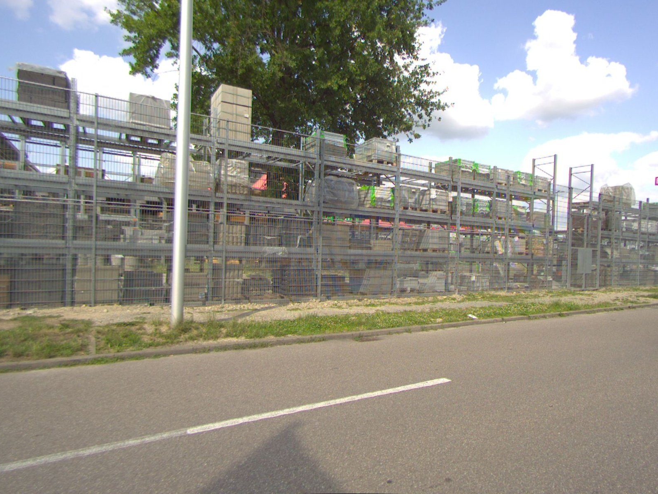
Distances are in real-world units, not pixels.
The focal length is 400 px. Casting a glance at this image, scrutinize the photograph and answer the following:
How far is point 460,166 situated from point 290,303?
7.79 meters

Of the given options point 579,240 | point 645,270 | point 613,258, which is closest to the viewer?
point 579,240

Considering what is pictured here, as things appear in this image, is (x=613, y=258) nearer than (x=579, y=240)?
No

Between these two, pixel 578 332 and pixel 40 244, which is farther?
pixel 40 244

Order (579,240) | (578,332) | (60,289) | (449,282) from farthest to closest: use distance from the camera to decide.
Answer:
(579,240)
(449,282)
(60,289)
(578,332)

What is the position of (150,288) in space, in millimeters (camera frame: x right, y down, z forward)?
(-3849, 872, 9064)

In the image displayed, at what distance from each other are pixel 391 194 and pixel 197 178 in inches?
228

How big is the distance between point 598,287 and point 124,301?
57.7 feet

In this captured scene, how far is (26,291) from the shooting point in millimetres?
8220

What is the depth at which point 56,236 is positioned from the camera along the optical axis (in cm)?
832

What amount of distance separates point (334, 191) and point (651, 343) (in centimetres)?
780

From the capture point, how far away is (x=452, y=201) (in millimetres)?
13829

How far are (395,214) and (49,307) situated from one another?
8497mm

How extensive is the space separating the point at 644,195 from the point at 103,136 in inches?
970

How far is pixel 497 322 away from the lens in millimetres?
8916

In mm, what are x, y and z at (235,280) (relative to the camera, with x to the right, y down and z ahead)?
(-2349, 829, 10393)

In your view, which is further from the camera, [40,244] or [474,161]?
[474,161]

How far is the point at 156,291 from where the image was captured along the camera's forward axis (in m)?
9.07

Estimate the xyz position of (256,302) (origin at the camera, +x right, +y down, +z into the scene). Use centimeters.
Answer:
(-172, 127, 976)

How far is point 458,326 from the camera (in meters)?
8.45

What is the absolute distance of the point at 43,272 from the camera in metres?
8.45

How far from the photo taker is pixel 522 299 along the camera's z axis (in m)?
11.6

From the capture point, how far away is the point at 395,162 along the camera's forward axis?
1187cm
